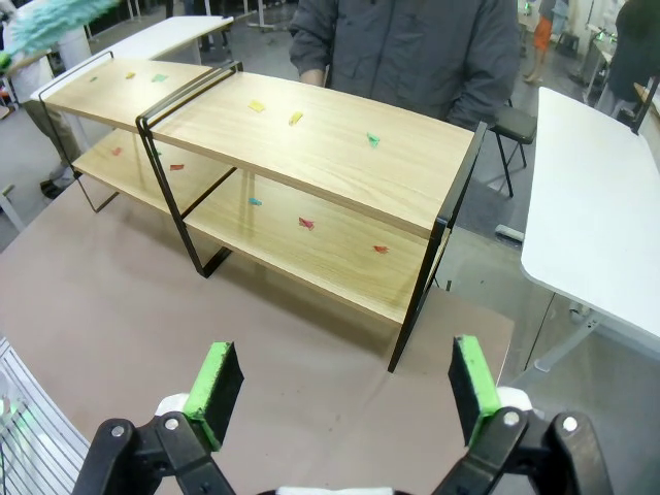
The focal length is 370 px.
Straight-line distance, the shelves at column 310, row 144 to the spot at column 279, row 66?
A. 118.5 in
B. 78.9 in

A

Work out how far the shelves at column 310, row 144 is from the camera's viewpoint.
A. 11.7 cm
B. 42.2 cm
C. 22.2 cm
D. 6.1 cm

B

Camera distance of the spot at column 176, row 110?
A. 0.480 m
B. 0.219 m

A

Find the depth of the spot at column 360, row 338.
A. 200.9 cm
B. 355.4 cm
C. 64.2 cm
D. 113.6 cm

C

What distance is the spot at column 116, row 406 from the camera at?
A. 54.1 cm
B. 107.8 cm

A

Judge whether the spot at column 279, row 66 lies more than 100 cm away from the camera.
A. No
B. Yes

B

